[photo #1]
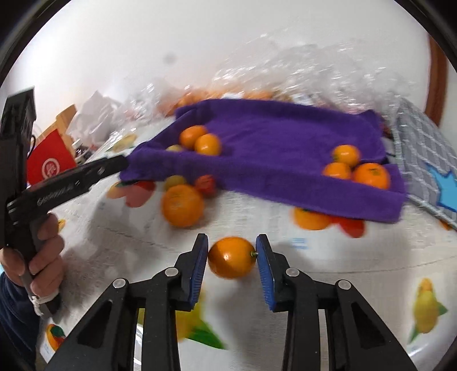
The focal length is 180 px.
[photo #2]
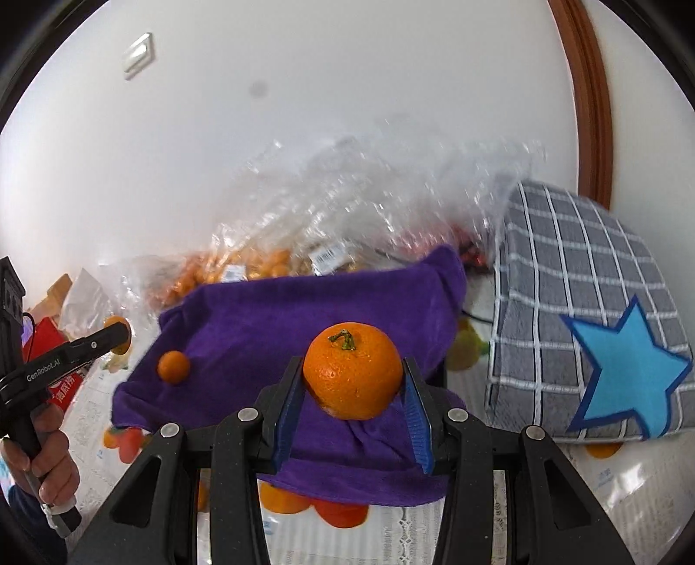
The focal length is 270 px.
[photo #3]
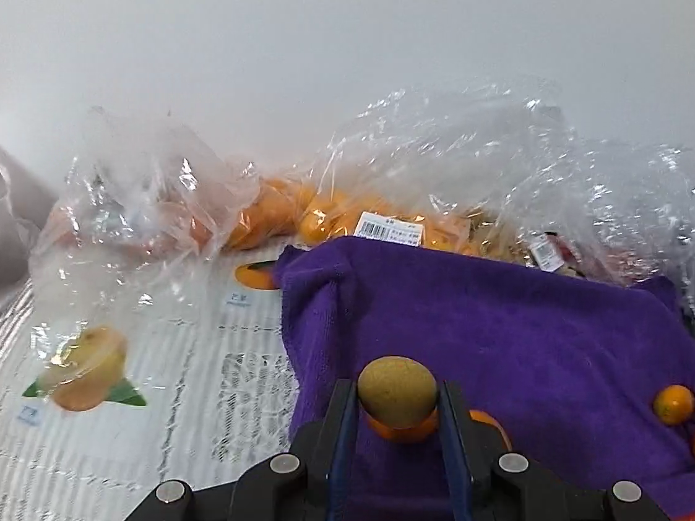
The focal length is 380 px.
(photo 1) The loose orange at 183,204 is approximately 0.041 metres in width.
